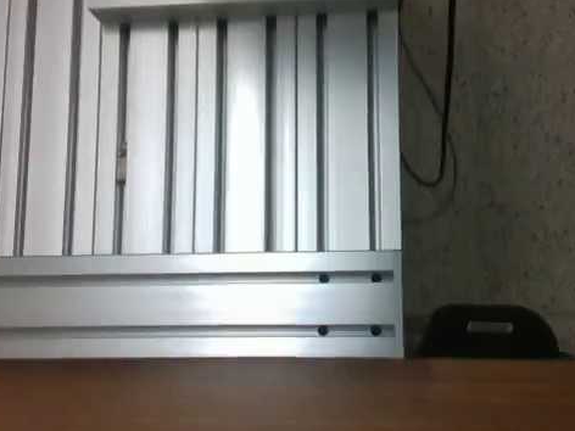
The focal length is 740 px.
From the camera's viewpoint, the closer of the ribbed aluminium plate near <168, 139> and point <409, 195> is the ribbed aluminium plate near <168, 139>.
